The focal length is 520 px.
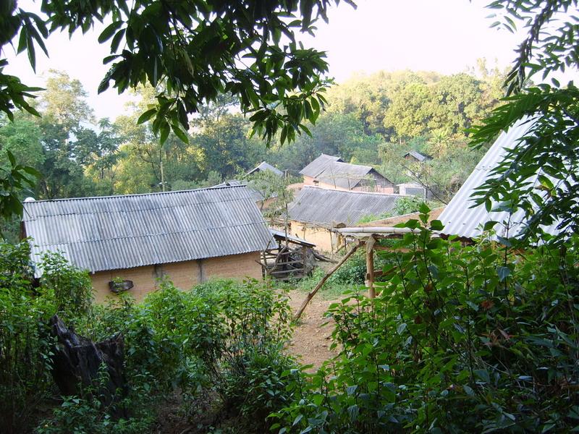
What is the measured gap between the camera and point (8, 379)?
404 cm

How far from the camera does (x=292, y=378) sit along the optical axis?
13.4 feet

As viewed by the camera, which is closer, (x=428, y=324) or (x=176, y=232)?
(x=428, y=324)

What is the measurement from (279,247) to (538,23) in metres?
16.8

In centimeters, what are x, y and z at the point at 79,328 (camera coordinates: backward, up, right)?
(-516, -112, -210)

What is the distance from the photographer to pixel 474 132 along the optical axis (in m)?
2.37

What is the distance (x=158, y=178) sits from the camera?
34781 millimetres

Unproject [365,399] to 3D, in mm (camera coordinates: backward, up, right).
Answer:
(-1860, -659, 273)

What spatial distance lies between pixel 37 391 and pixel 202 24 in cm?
346

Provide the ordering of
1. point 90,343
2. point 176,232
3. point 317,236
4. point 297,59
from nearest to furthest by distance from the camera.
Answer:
1. point 297,59
2. point 90,343
3. point 176,232
4. point 317,236

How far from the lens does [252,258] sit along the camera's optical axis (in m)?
18.5

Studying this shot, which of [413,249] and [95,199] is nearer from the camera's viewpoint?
[413,249]

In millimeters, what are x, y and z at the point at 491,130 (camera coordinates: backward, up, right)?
(-2279, 382, 894)

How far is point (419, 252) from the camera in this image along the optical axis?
6.04 feet

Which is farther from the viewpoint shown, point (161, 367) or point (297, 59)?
point (161, 367)

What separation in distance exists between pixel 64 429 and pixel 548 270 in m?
3.31

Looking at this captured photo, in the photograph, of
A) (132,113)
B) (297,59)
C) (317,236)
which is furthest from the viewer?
(132,113)

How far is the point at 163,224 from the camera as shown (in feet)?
60.2

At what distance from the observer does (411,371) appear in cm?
216

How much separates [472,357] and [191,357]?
347 centimetres

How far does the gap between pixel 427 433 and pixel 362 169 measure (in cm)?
3468

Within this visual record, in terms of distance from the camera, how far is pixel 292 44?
243cm

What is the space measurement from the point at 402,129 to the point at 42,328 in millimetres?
42577
